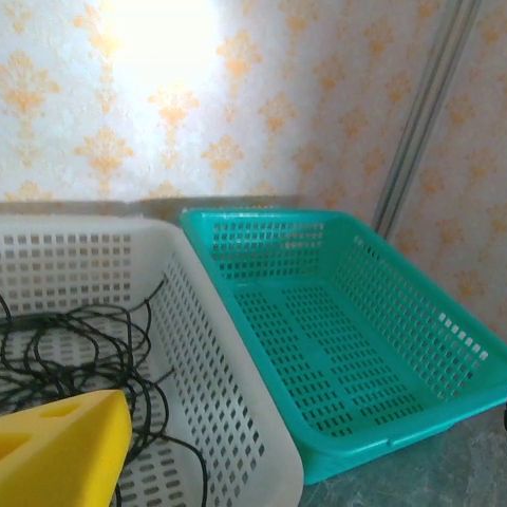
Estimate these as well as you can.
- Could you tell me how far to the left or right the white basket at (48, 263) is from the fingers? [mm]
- Just about 272 mm to the left.
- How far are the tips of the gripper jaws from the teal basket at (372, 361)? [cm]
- My estimate: 42.9 cm.
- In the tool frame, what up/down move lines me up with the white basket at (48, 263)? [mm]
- Go 116 mm down.
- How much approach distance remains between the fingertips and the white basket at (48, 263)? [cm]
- About 29.4 cm along the axis.
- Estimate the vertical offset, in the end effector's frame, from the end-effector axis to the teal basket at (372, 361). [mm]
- It's 266 mm down in the gripper's frame.
